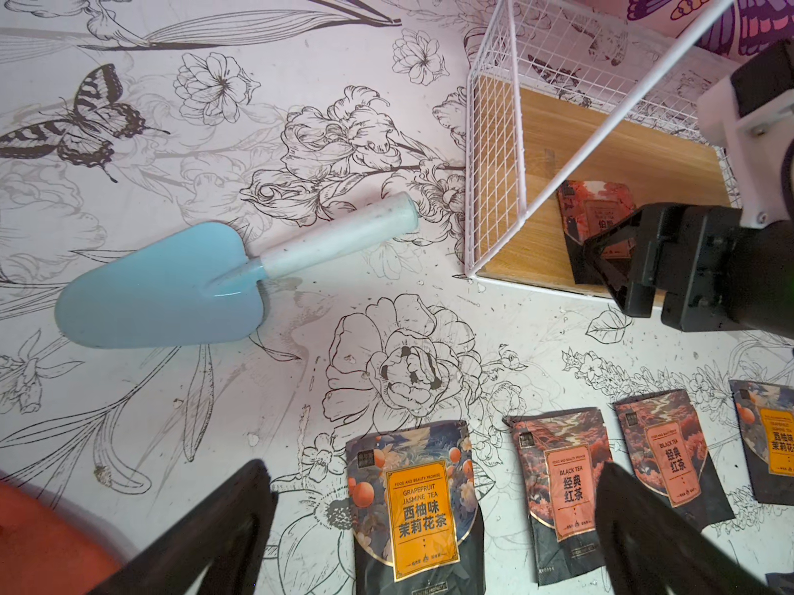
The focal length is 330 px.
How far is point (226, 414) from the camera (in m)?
0.187
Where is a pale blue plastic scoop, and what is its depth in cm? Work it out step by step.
Pixel: (177, 294)
Opposite edges: (230, 227), (246, 336)
Apparent size = √((246 - 230)² + (336 - 227)²) = 110 px
Actual size ≈ 6.7 cm
Depth = focal length × actual size / apparent size = 330 × 6.7 / 110 = 20.1 cm
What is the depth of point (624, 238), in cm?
21.2
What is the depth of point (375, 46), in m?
0.301
